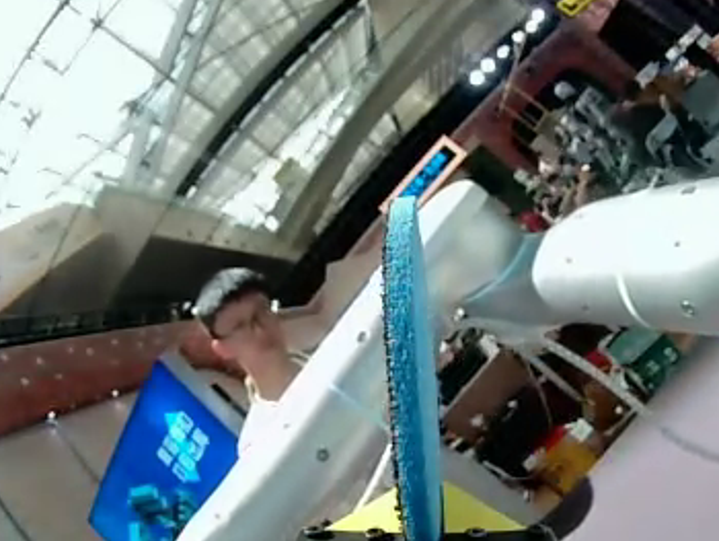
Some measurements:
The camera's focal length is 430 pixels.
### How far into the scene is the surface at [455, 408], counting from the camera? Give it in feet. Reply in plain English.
Around 8.4 ft.

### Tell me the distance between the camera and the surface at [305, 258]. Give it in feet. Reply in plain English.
That's 25.3 ft.

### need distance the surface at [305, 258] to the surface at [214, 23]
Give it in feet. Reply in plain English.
Straight line: 14.3 ft.

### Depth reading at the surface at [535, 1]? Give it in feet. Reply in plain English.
About 17.2 ft.

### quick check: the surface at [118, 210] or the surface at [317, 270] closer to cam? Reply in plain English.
The surface at [118, 210], it seems.

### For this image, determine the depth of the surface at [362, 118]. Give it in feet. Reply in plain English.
I'd say 21.6 ft.

